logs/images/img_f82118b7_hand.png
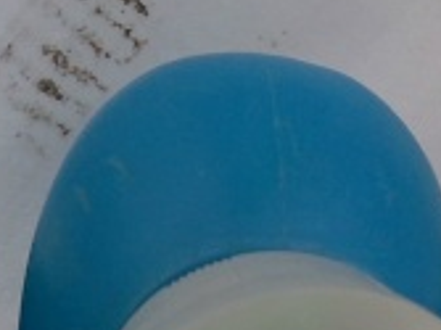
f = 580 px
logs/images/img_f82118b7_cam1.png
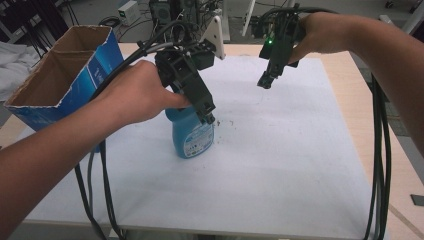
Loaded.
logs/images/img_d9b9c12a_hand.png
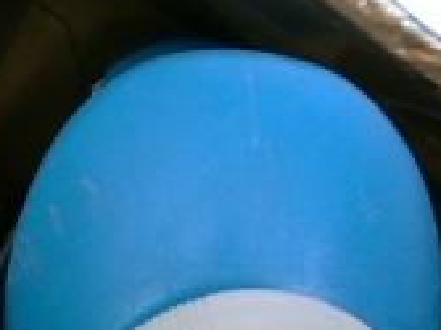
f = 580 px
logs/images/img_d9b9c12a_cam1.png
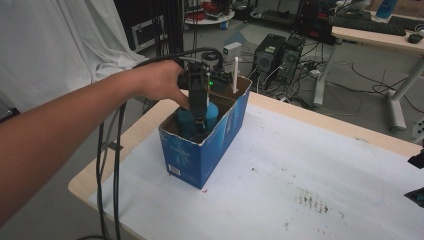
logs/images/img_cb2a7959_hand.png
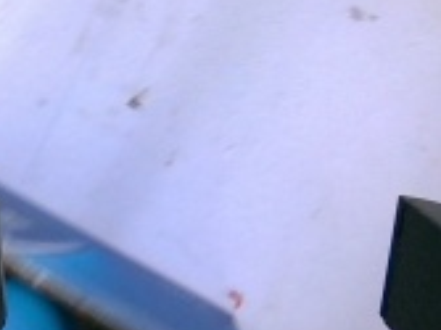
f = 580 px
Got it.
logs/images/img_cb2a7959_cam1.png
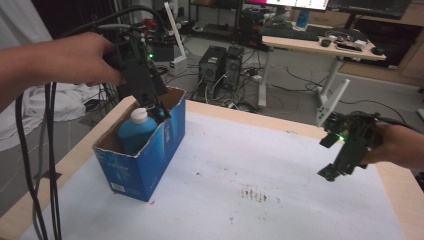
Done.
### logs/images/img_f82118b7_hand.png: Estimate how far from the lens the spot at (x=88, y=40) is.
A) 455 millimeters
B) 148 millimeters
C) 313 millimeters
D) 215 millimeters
D)

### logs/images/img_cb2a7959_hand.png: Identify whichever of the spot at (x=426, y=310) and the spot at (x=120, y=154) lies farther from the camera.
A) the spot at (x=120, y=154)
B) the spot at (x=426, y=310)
A)

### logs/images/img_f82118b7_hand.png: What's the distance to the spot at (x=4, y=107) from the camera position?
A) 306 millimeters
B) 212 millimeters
B)

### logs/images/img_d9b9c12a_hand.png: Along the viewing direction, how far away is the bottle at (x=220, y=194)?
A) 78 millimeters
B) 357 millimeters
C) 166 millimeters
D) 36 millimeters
A)

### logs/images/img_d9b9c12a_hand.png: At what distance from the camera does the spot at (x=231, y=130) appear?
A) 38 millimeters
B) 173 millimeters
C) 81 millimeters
C)

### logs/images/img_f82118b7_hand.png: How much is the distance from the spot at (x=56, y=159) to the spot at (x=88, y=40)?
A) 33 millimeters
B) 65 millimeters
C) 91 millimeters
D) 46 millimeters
D)

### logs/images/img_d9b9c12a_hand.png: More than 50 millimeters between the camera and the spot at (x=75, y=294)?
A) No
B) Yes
B)

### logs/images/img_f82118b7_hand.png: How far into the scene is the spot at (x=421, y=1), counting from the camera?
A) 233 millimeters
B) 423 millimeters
A)

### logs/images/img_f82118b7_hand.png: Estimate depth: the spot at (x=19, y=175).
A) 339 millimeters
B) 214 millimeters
B)

